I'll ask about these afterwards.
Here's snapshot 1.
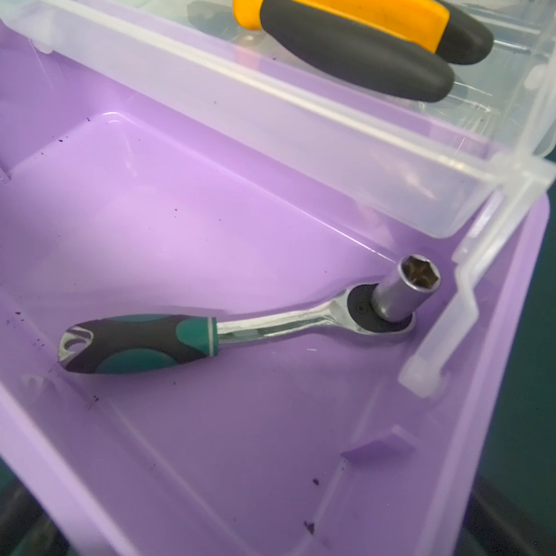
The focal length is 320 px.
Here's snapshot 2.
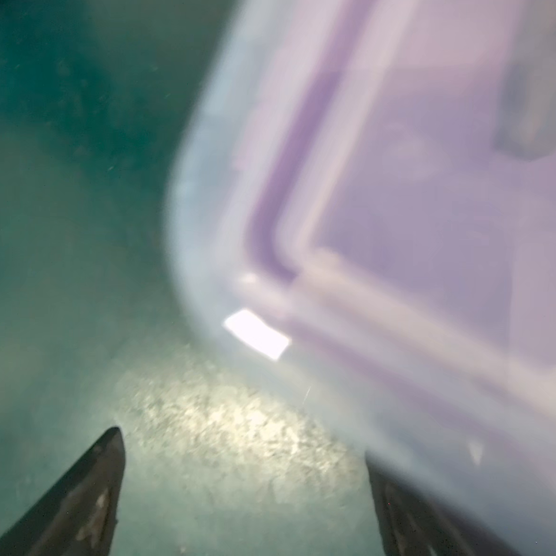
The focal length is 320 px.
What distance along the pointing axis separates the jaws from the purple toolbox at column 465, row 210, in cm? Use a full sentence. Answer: Measured along the approach axis, the fingertips are short of the purple toolbox at column 465, row 210 by 7.4 centimetres.
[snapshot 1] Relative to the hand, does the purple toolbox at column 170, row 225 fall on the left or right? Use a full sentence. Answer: To line up with the purple toolbox at column 170, row 225, the gripper must shift left.
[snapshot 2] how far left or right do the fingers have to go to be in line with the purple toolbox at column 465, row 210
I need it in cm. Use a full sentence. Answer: The horizontal offset in the image from the tool tip to the purple toolbox at column 465, row 210 is 10.1 centimetres right.
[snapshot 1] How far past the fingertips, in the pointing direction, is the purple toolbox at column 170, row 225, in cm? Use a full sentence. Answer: The gripper's remaining advance to be level with the purple toolbox at column 170, row 225 is 12.2 centimetres.
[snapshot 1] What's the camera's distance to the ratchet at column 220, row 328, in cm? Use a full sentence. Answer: Seen from the camera, the ratchet at column 220, row 328 lies at a depth of 15.2 centimetres.
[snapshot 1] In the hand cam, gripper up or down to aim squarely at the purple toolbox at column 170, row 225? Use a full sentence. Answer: To be aimed dead at the purple toolbox at column 170, row 225, I should move in my camera view up.
